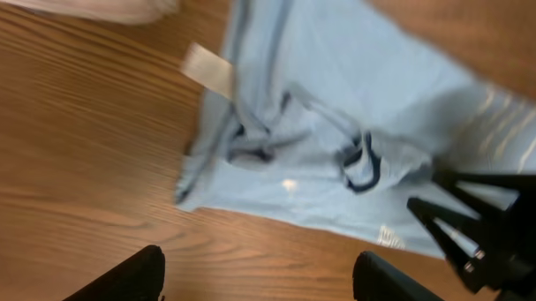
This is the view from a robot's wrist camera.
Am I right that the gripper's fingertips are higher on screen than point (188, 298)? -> Yes.
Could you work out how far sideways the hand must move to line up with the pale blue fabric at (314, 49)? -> Roughly 4.4 cm to the right for the pale blue fabric.
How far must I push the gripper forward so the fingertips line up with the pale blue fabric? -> Roughly 17.7 cm ahead of the tips.
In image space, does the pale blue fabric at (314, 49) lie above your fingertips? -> Yes.
